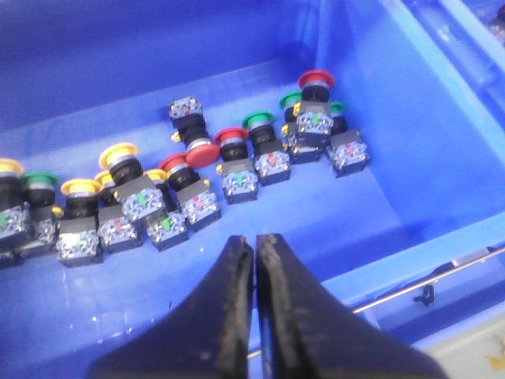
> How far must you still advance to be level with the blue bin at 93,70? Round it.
About 33 centimeters.
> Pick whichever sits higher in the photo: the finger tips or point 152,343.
The finger tips.
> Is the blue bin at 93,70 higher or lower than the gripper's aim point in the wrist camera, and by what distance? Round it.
Up 3 centimeters.
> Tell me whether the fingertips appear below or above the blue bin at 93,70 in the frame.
Below.
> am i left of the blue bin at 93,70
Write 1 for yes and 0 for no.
0
